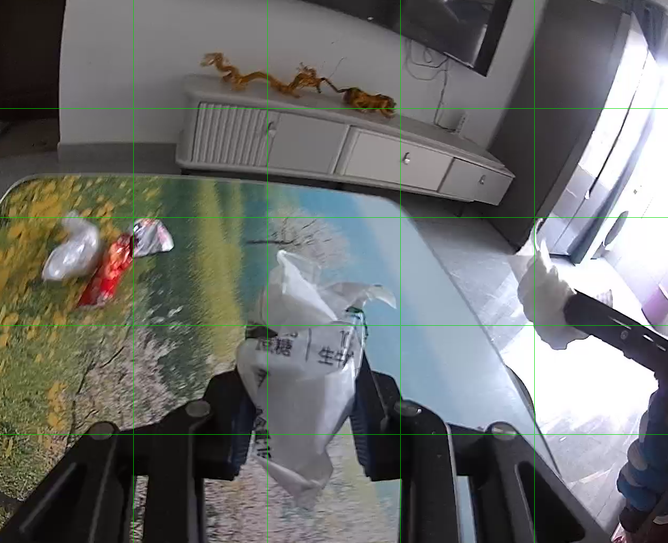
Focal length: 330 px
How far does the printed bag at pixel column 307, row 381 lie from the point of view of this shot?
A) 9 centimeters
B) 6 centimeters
A) 9 centimeters
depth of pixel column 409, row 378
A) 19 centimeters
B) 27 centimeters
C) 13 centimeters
B) 27 centimeters
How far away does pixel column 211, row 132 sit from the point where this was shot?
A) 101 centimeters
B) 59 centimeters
A) 101 centimeters
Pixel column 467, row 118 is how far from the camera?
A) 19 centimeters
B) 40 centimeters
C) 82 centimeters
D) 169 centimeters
D) 169 centimeters
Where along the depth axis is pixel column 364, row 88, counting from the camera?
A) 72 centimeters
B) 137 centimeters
B) 137 centimeters
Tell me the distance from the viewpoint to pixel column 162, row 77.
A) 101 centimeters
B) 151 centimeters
A) 101 centimeters
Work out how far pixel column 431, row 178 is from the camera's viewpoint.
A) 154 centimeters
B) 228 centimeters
A) 154 centimeters
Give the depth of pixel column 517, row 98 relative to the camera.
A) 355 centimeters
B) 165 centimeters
B) 165 centimeters
